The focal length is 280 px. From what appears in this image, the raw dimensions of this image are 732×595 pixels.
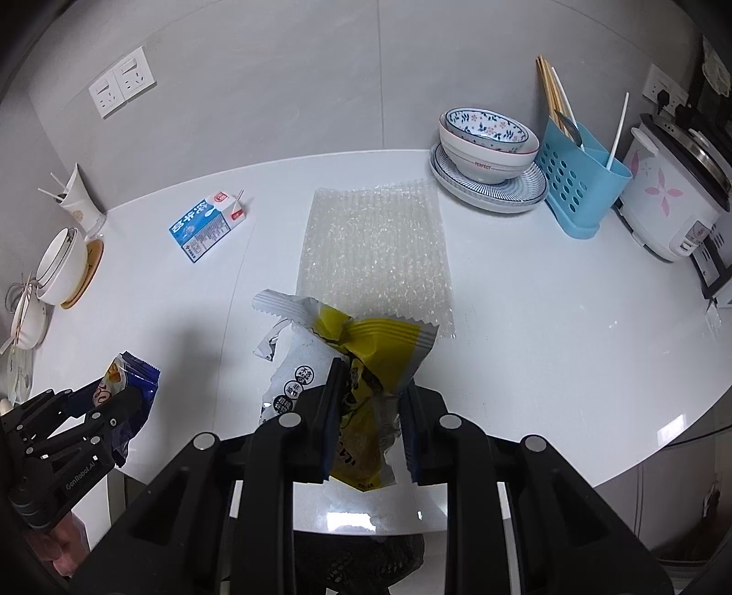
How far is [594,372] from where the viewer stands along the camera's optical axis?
248 millimetres

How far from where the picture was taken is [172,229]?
13.19 inches

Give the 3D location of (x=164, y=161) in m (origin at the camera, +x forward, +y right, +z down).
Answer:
(0.411, -0.429, -0.284)

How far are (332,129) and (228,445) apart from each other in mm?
481

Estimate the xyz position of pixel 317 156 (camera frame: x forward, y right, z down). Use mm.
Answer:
(459, -101, -259)

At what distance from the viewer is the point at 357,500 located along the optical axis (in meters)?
0.209

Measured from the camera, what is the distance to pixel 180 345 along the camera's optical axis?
0.953 feet

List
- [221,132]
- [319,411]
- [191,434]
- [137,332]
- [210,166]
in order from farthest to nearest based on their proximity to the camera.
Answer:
[210,166] > [221,132] > [137,332] > [191,434] > [319,411]

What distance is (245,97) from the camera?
1.110ft

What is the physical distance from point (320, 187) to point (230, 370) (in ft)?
0.976

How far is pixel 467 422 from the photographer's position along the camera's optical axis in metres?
0.074

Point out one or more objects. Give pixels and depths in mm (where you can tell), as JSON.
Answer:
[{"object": "blue utensil holder", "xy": [577, 183], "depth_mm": 296}, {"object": "white rice cooker", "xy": [673, 197]}, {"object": "dark mesh basket", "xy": [366, 563]}]

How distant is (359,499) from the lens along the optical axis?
20.9 cm

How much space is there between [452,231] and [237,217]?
0.310 meters

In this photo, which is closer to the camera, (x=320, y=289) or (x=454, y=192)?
(x=320, y=289)

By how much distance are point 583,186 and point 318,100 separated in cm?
41.9

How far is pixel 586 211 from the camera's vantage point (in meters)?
0.304

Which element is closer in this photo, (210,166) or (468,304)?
(468,304)
